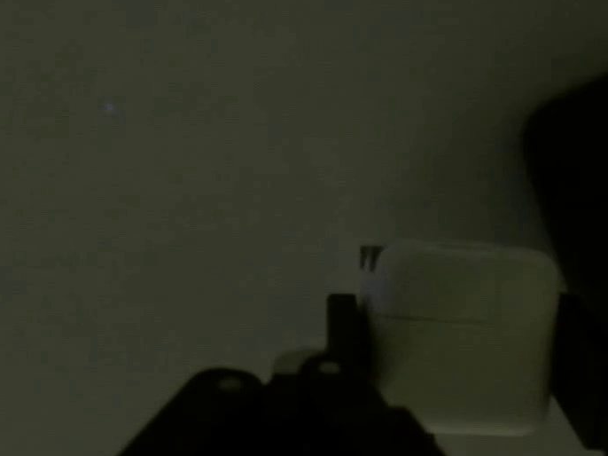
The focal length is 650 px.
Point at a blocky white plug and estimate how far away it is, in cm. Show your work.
Pixel: (463, 349)
Opposite edges: (452, 433), (460, 243)
Apparent size = sqrt((460 - 452)^2 + (433 - 243)^2) = 190 px
True size ≈ 4.4 cm
Distance from the camera = focal length * true size / apparent size = 650 * 4.4 / 190 = 15.1 cm
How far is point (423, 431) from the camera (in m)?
0.10
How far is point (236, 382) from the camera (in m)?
0.12
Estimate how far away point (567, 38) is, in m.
0.19
